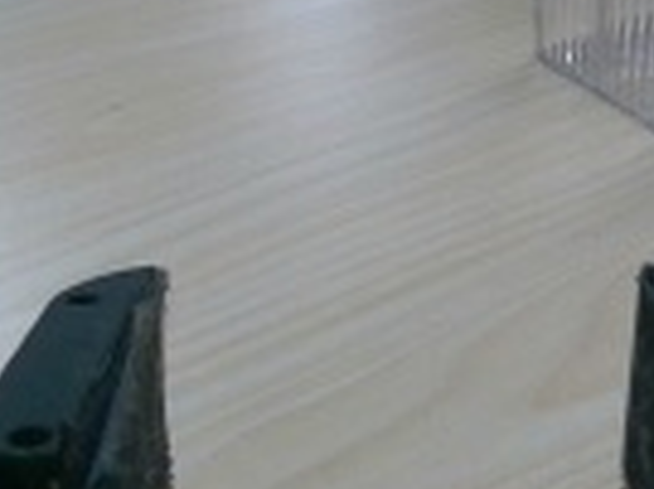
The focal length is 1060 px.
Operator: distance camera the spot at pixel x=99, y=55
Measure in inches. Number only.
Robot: 15.7
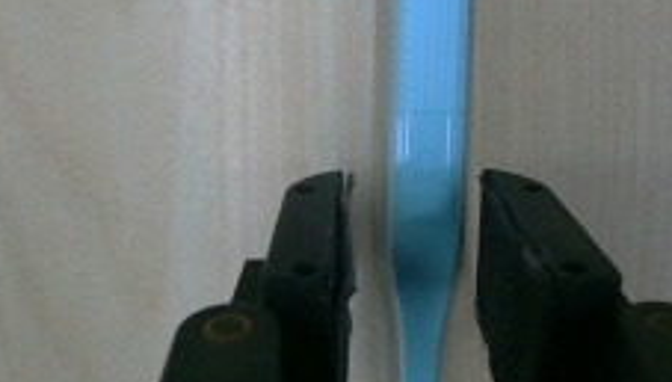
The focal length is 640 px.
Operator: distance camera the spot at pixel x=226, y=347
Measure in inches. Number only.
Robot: 2.6
